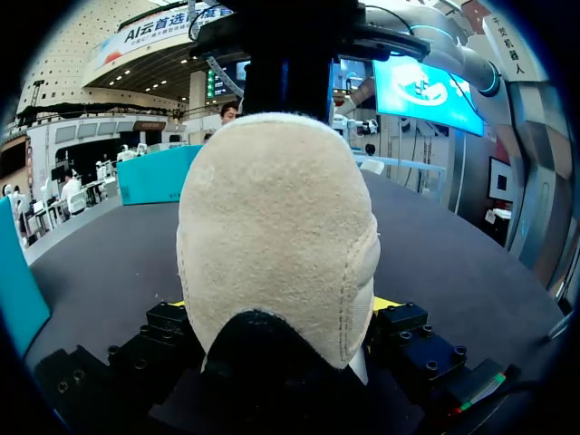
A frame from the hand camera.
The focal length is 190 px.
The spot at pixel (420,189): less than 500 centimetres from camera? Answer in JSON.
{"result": true}

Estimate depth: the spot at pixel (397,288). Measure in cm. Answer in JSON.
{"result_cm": 14.8}

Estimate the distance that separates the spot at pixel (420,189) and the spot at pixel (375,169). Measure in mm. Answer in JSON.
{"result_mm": 1660}

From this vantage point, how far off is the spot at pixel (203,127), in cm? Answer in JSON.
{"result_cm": 574.1}

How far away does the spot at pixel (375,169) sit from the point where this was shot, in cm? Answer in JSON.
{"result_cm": 163.5}

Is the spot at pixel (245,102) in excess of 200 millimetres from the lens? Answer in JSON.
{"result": false}

